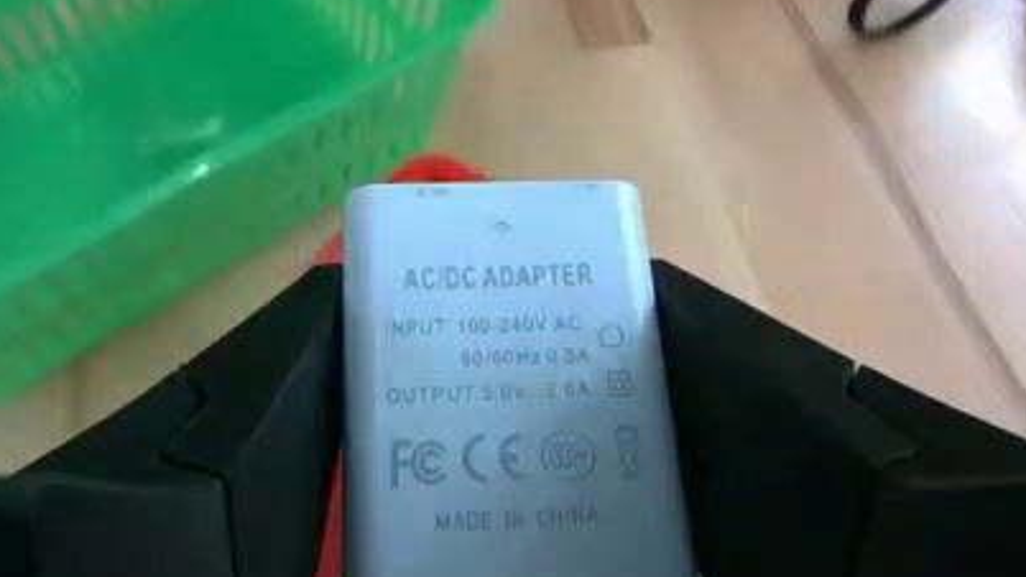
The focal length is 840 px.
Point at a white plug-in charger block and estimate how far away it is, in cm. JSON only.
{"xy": [516, 522], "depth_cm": 8.4}
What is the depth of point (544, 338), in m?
0.090
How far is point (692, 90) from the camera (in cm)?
23.9
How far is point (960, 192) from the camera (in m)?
0.221
